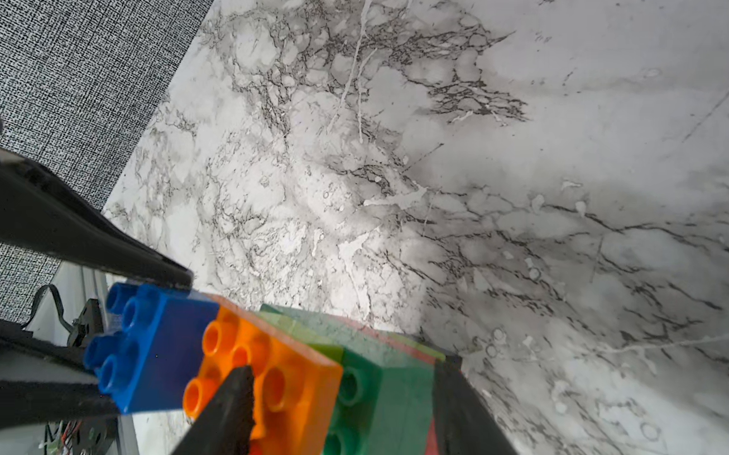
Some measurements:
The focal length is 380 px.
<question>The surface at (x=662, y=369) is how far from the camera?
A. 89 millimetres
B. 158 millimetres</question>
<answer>B</answer>
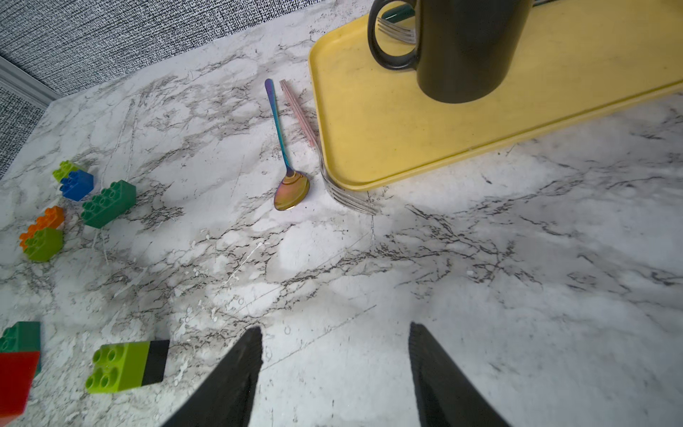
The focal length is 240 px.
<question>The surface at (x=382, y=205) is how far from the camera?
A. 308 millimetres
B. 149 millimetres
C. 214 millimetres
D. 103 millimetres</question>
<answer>C</answer>
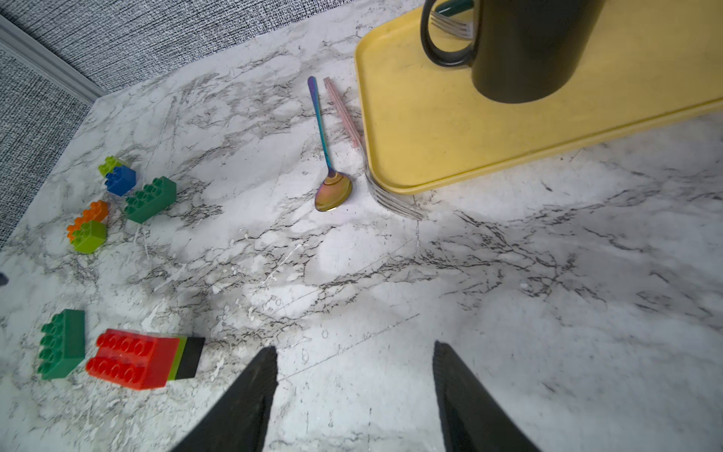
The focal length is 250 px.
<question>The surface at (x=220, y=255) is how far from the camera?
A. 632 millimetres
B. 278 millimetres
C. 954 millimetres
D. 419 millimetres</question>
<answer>B</answer>
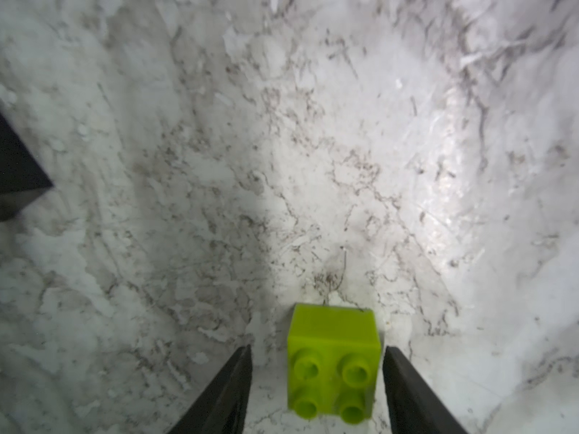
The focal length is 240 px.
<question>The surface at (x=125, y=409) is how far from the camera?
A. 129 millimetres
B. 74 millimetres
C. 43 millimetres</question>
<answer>A</answer>
